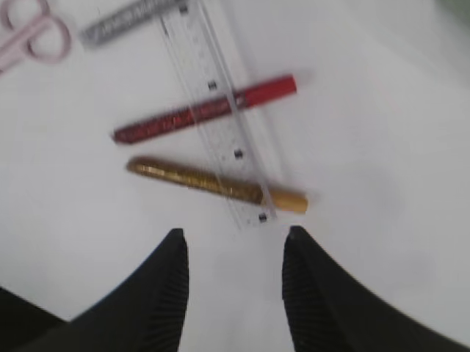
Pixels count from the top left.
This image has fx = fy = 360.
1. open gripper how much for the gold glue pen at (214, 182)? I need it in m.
0.013
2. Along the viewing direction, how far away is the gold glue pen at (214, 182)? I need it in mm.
252
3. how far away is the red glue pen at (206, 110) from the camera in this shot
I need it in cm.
24.0
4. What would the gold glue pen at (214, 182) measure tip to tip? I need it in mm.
130
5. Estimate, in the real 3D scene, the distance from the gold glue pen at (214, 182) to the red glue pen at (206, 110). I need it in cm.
5.1
